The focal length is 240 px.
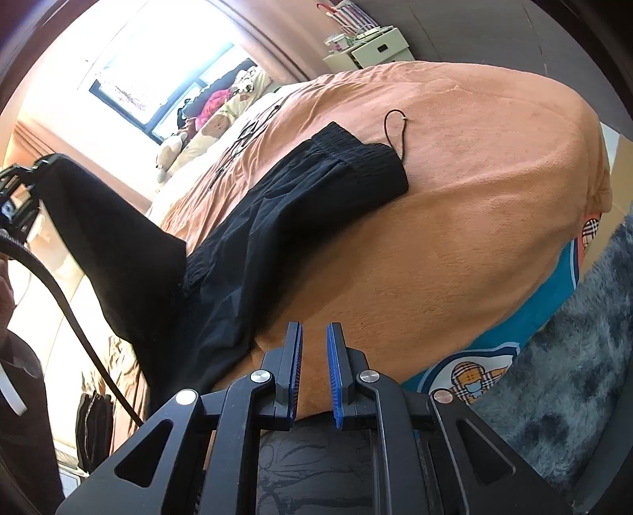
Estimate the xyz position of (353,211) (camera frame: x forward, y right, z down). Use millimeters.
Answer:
(207, 37, -51)

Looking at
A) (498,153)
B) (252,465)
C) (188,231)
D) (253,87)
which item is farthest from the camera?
(253,87)

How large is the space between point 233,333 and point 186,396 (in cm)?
15.8

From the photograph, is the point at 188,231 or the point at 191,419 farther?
the point at 188,231

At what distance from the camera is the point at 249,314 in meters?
0.211

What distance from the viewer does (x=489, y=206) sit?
135mm

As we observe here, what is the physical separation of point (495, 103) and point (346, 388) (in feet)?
0.932

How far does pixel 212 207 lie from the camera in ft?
1.816

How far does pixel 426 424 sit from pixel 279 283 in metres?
0.186

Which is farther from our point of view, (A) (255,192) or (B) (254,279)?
(A) (255,192)

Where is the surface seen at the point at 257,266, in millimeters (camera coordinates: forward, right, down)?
(206, -42, -5)

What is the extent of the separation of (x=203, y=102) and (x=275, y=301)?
1.802m

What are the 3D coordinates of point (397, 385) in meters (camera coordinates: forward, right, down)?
(0.073, 0.028, 0.036)

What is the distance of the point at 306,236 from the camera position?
23.3 centimetres

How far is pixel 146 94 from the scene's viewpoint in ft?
4.995

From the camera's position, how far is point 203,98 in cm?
135.5

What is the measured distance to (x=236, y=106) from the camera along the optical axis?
1156mm

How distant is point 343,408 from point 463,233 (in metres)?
0.133

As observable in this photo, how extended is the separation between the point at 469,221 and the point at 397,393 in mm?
128

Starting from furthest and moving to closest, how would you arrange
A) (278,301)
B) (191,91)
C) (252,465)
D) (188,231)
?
(191,91), (188,231), (278,301), (252,465)

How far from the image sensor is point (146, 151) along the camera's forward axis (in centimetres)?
165.9

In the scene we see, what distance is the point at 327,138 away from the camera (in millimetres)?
281

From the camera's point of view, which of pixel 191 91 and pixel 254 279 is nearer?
pixel 254 279
